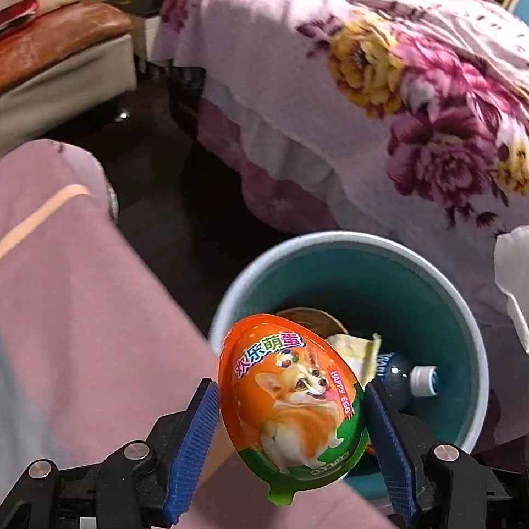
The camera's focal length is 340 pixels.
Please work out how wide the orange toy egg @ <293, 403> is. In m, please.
0.052 m
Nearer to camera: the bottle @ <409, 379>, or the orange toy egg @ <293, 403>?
The orange toy egg
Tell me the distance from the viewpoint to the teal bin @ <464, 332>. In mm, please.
276 mm
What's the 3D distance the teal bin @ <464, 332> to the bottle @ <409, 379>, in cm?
7.1 cm
